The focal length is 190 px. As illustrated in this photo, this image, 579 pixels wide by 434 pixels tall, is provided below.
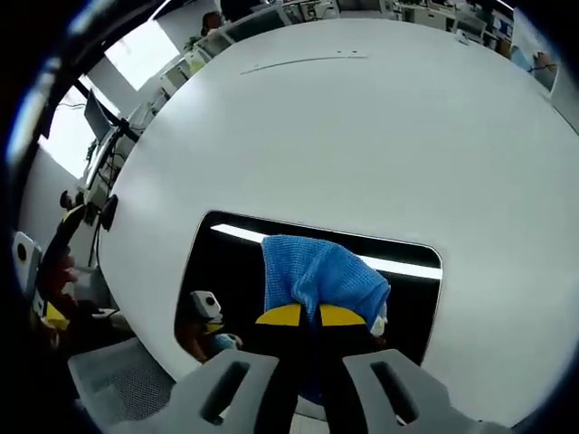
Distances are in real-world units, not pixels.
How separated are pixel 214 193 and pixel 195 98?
391mm

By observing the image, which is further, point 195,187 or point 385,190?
point 195,187

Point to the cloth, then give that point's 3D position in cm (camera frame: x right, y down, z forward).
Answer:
(318, 271), at (1.2, 3.1, 11.3)

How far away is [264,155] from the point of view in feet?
0.665

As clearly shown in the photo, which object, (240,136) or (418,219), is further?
(240,136)

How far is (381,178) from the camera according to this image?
6.08 inches

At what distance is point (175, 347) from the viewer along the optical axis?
0.150 meters

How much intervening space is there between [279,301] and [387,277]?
0.077 m

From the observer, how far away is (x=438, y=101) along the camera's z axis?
169 millimetres

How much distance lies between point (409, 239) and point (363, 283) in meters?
0.056

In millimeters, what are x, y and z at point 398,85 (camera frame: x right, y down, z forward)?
(143, -195, 196)

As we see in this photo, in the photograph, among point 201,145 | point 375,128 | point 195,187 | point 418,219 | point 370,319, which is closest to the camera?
point 370,319

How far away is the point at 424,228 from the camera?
0.129 metres

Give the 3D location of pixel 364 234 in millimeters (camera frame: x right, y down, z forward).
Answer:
(50, 11, 142)

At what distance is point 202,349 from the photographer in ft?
0.455

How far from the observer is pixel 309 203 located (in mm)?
165

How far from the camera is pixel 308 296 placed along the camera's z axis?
106mm

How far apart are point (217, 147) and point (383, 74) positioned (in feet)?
0.917

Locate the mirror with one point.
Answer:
[232, 271]
